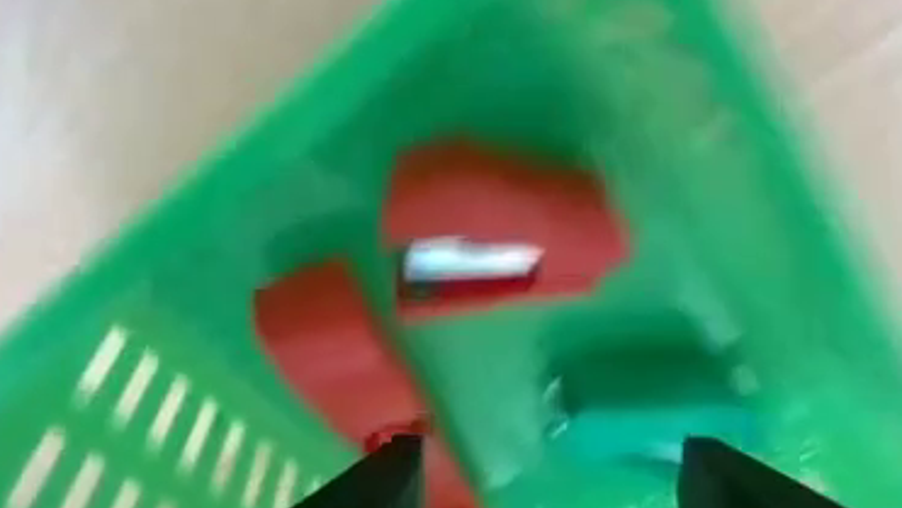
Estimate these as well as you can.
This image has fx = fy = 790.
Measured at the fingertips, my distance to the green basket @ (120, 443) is 7.3 centimetres.
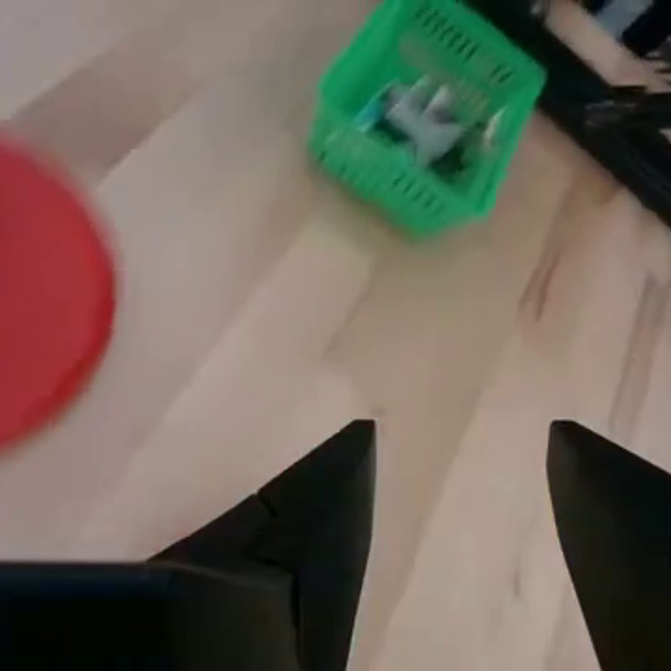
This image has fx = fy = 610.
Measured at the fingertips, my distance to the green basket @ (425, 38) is 39.3 centimetres.
